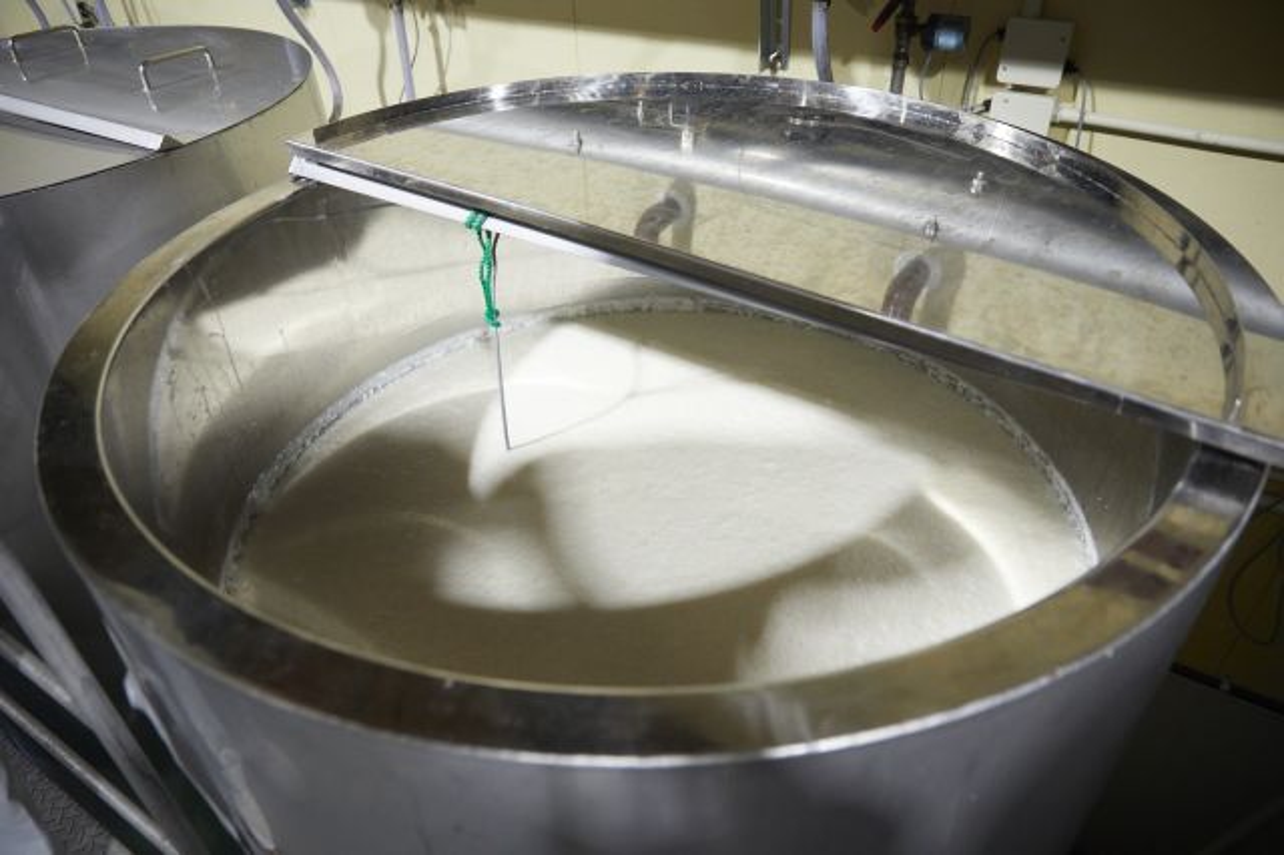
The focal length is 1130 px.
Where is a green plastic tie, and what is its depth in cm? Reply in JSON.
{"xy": [486, 263], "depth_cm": 165.1}
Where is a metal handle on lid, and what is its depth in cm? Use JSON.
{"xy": [175, 57], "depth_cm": 224.2}
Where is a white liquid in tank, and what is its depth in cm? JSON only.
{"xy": [659, 506], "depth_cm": 174.5}
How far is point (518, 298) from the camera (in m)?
2.190
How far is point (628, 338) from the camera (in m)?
2.141
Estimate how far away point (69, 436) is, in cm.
122.0
